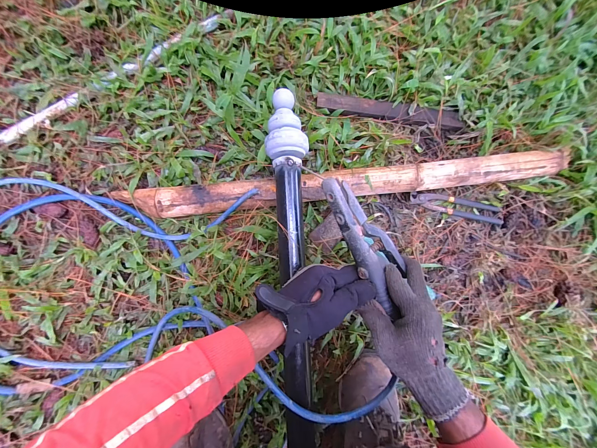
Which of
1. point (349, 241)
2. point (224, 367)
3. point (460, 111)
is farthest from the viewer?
point (460, 111)

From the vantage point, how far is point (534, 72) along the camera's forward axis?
559mm

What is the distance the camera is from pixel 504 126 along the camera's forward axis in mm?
556

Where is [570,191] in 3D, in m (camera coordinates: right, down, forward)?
(0.576, -0.069, 0.552)

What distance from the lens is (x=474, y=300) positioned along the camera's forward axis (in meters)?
0.548

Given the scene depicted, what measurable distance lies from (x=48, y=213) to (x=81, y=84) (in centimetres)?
24.7

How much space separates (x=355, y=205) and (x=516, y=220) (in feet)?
1.486

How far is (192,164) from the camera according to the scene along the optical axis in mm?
505

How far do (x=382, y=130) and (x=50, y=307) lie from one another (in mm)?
701

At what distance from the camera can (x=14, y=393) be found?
0.449 metres

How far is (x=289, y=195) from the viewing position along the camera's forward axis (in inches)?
17.24

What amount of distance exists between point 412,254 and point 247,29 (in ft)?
1.855

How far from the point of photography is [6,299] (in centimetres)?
45.5

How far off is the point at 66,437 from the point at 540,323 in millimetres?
751

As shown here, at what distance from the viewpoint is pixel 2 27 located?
475mm

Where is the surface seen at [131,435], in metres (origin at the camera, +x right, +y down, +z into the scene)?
(-0.135, 0.170, 0.210)

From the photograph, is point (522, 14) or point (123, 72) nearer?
point (123, 72)

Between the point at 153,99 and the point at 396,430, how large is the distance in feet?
2.430

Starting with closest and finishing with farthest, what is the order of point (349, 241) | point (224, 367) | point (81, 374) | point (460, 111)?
point (224, 367) → point (349, 241) → point (81, 374) → point (460, 111)

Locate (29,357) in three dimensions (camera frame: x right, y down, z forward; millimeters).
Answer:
(-474, 235, 459)

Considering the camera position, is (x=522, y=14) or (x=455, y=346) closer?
(x=455, y=346)

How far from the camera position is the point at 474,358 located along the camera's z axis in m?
0.534

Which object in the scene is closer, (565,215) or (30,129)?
(30,129)
